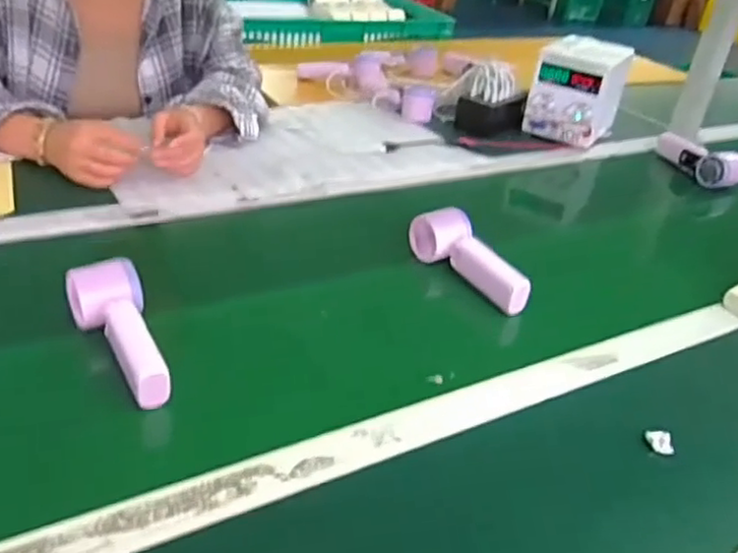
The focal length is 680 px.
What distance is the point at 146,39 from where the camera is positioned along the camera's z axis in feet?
3.449

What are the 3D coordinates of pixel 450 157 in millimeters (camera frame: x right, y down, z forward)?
(129, -188, 1073)

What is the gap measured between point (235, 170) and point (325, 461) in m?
0.518

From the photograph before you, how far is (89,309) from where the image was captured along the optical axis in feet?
1.955

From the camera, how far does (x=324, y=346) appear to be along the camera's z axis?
2.531ft

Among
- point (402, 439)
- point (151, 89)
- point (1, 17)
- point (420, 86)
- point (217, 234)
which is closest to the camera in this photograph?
point (402, 439)

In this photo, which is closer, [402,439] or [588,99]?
[402,439]

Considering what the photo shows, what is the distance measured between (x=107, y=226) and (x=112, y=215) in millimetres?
26

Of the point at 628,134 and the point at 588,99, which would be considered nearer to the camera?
the point at 588,99

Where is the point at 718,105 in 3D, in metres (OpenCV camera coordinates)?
(1.328, -0.648, 2.572)

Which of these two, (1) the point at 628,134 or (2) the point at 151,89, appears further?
(1) the point at 628,134

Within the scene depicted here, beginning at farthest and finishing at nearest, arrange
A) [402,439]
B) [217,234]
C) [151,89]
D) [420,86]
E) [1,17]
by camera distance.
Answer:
[420,86] → [151,89] → [1,17] → [217,234] → [402,439]

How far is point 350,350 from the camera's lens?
2.553ft

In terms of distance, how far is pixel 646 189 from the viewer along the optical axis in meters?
1.299

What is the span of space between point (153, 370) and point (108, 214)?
1.057 ft

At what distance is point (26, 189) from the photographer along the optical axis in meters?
0.836

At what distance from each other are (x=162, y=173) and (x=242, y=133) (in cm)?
15.5

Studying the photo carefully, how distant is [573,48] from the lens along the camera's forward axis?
1.173 meters

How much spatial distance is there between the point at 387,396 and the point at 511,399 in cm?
19.8

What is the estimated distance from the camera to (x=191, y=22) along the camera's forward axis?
108.2 centimetres

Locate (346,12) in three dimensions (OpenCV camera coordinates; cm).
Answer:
(-6.3, -75.4, 193.3)

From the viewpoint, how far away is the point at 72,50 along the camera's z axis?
101.4 centimetres

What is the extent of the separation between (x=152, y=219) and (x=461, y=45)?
94.6 centimetres
